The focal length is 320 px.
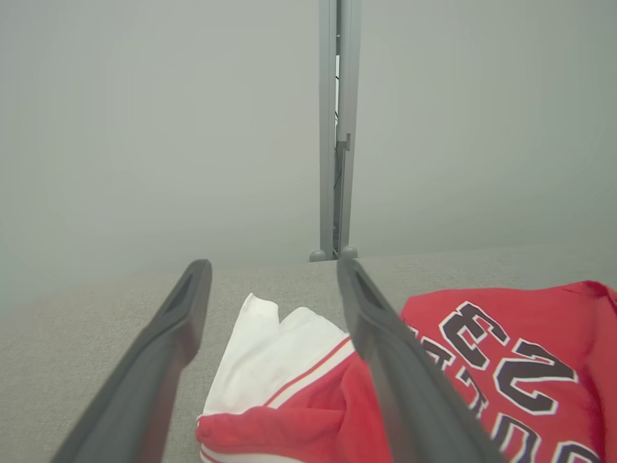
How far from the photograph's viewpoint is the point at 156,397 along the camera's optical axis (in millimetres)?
59

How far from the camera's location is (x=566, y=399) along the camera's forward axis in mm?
202

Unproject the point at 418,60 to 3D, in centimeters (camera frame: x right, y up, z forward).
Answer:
(20.9, 32.5, 62.6)

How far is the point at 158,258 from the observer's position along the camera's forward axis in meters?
0.71

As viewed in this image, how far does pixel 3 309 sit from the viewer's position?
0.72m

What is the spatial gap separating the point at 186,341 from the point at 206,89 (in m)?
0.61

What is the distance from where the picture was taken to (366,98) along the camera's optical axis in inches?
25.32

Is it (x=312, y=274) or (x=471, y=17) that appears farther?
(x=471, y=17)

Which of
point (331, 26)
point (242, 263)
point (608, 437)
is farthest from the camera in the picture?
point (242, 263)

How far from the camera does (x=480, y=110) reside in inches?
26.69

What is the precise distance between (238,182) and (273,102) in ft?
0.57

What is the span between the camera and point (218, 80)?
58.4 centimetres

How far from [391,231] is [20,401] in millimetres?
712

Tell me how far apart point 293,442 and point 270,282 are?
238mm

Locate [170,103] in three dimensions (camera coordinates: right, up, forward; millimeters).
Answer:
(-263, 245, 586)

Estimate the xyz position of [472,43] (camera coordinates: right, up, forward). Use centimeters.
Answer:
(30.8, 35.5, 62.4)

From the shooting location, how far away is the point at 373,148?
2.250 feet

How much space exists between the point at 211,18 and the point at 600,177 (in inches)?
35.66

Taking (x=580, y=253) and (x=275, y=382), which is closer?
(x=275, y=382)

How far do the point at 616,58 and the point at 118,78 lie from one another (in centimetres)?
97.8

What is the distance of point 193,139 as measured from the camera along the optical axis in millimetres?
619

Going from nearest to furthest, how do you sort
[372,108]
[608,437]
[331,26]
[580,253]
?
[608,437], [580,253], [331,26], [372,108]

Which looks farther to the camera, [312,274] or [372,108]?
[372,108]
